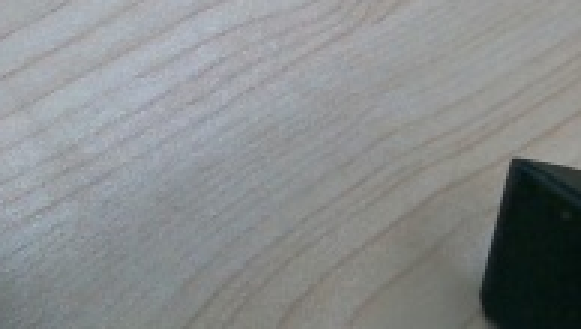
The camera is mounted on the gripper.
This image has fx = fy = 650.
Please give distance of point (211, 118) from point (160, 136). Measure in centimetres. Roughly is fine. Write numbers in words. one centimetre
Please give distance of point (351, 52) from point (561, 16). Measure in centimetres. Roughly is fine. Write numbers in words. four centimetres
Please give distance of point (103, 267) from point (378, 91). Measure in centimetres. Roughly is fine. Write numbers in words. six centimetres
